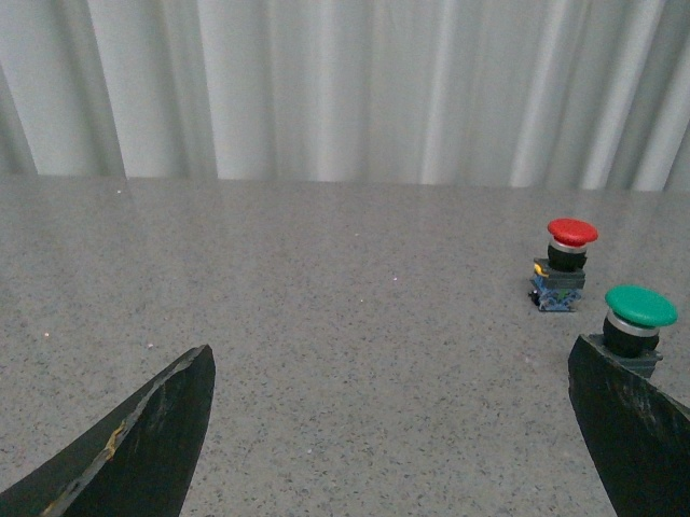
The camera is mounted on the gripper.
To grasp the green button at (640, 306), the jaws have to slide right.
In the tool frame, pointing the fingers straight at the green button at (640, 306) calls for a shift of 172mm right and 83mm down.
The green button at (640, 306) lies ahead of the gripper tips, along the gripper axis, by 135mm.
